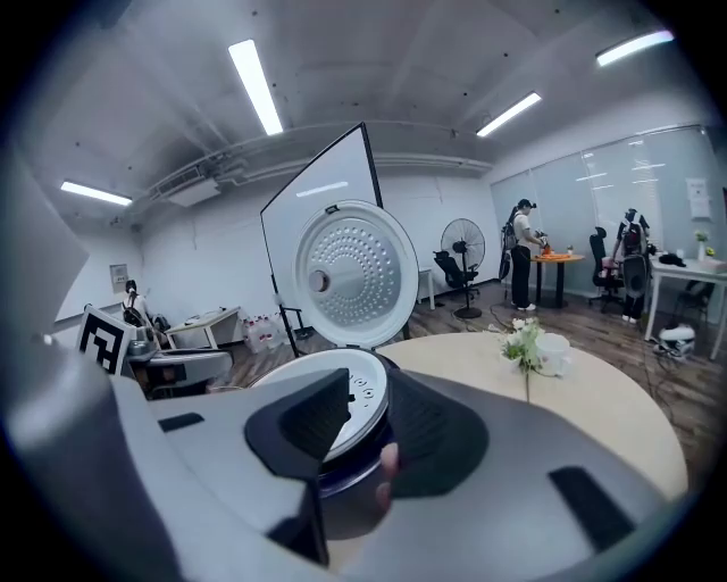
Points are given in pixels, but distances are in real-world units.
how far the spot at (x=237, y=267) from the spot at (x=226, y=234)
approx. 0.67 m

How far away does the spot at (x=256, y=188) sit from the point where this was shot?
approx. 2.55 m

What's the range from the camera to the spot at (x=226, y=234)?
approx. 2.53 m

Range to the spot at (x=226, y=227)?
approx. 2.52 m

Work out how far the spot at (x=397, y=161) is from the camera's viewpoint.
approx. 2.63 m

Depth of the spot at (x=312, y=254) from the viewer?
approx. 0.34 m

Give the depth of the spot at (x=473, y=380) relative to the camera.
approx. 0.40 m

